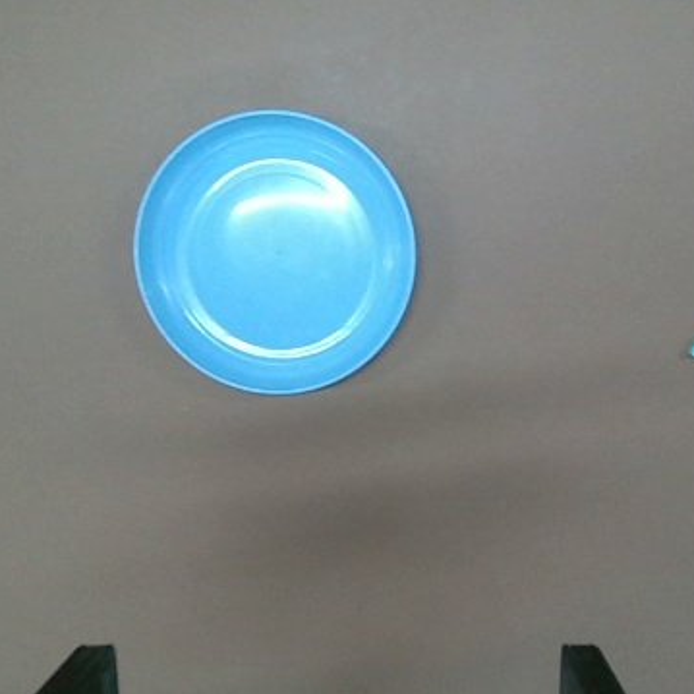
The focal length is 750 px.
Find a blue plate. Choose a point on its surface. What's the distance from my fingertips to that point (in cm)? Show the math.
Where the fingertips would meet: at (341, 661), depth: about 16.4 cm
Blue plate: at (273, 242), depth: about 54.3 cm
Ahead = object depth - fingertip depth = 54.3 - 16.4 = 37.9 cm
Right of the fingertips: about -7.3 cm
Down from the fingertips: about -16.0 cm
Total distance = sqrt(ahead^2 + right^2 + down^2) = sqrt(37.9^2 + (-7.3)^2 + (-16.0)^2) = 41.8 cm
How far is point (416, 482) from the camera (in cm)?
58.2
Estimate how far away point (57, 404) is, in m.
0.57
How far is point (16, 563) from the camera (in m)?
0.59
